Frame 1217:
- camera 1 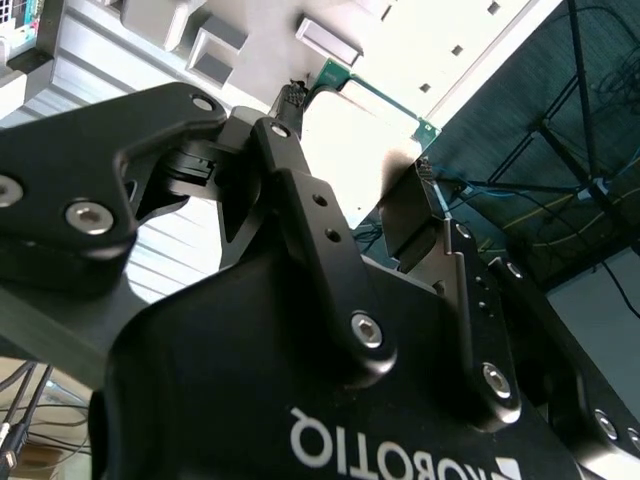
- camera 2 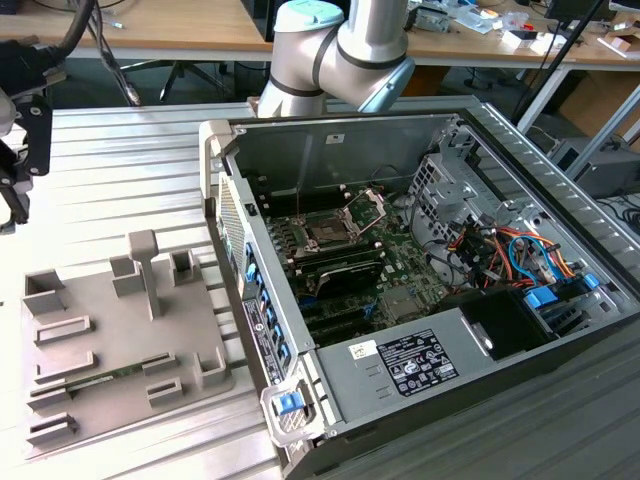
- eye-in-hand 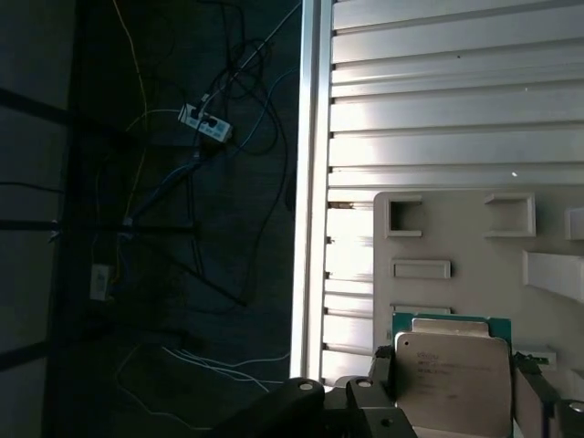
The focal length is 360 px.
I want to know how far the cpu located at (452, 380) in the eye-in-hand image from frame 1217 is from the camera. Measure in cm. Its depth is about 13.7 cm.
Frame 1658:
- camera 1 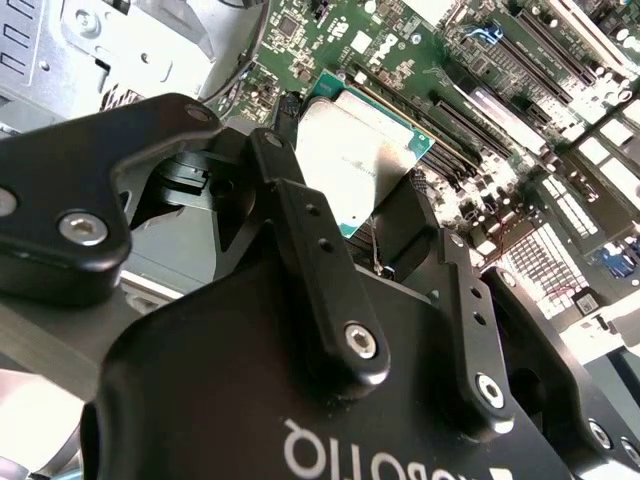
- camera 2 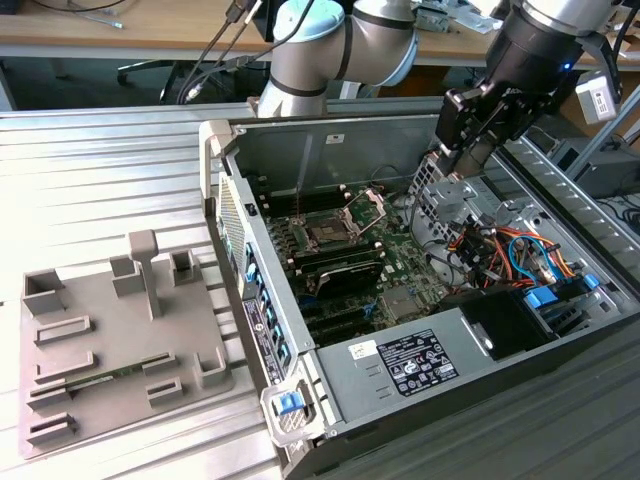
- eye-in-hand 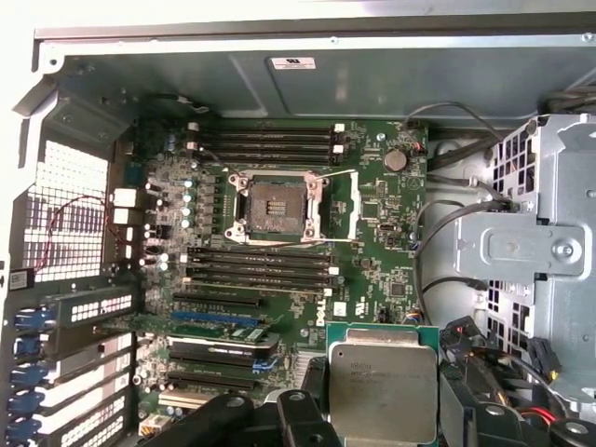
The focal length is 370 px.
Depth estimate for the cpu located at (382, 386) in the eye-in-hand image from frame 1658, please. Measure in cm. The camera is 14.7 cm from the cpu located at (382, 386) in the eye-in-hand image from frame 1658.
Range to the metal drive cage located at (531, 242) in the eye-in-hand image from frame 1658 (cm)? Roughly 25.8 cm.
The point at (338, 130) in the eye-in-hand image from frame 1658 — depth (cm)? The depth is 34.6 cm.
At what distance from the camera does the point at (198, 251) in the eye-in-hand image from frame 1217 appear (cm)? I'd say 136.6 cm.
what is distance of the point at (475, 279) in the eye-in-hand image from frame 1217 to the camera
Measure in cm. The camera is 34.5 cm from the point at (475, 279) in the eye-in-hand image from frame 1217.
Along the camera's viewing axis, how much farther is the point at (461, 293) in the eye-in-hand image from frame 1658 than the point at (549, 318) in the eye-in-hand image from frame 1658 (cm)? Around 9.5 cm, I think.
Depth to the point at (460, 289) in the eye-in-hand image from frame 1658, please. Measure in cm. It's 35.0 cm away.
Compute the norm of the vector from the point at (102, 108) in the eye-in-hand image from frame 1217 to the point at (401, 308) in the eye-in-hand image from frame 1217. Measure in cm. Approximately 160.4 cm.
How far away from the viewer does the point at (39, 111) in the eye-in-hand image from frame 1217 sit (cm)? About 122.0 cm.
